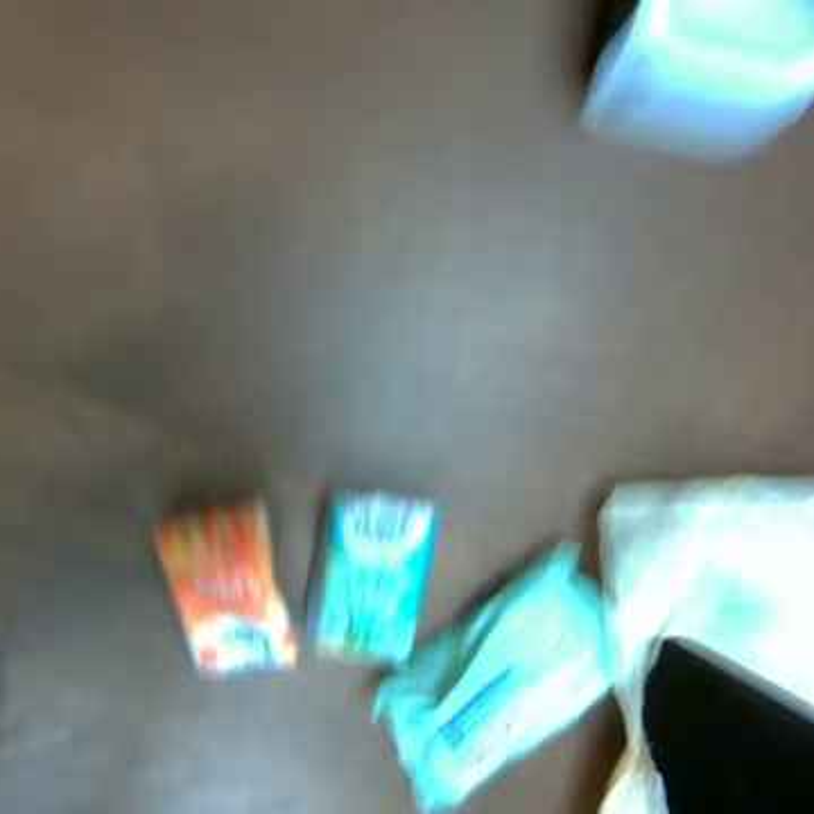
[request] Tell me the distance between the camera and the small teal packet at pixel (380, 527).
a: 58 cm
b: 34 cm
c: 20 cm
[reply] b
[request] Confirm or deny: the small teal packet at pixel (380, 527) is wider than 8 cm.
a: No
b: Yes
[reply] a
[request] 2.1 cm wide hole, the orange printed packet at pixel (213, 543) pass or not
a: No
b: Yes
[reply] a
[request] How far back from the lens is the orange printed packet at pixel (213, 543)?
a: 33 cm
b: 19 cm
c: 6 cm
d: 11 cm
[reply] a
